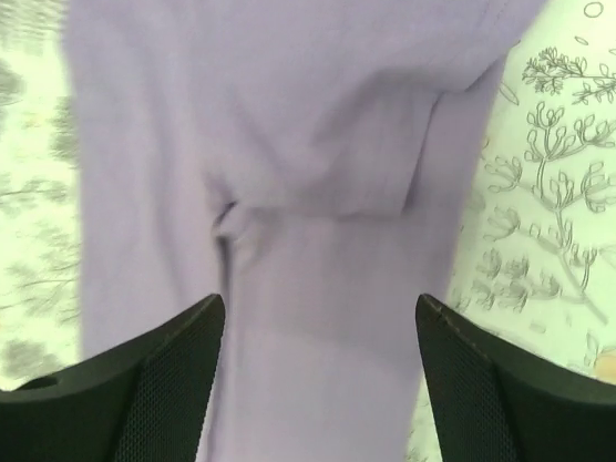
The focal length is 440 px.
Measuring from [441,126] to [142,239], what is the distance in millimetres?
188

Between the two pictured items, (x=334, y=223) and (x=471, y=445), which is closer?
(x=471, y=445)

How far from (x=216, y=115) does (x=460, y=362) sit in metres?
0.187

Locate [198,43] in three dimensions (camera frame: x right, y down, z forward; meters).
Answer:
(-0.057, -0.098, 0.232)

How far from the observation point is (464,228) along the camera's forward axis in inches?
8.07

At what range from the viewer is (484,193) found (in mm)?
199

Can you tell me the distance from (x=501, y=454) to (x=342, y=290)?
161 mm

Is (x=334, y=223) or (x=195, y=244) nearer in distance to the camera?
(x=334, y=223)

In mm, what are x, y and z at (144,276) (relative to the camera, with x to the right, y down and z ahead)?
(-104, 29, 279)

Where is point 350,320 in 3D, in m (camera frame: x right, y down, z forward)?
(0.023, 0.049, 0.236)

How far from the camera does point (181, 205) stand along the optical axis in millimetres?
258

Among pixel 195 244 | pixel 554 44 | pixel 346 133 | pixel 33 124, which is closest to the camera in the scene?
pixel 554 44

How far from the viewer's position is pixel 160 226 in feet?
0.874

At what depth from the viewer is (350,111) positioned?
212 millimetres

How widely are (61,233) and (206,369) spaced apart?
22.3cm

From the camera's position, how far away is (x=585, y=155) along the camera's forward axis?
7.13 inches

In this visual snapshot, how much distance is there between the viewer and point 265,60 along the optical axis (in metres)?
0.222

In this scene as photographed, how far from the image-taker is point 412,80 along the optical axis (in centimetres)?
19.9

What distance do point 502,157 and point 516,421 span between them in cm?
15.0

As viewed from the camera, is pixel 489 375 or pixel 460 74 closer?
pixel 489 375

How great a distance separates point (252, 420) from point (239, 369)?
0.118 feet

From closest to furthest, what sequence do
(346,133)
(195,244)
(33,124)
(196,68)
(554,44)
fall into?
(554,44)
(346,133)
(196,68)
(195,244)
(33,124)

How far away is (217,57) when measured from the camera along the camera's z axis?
230mm
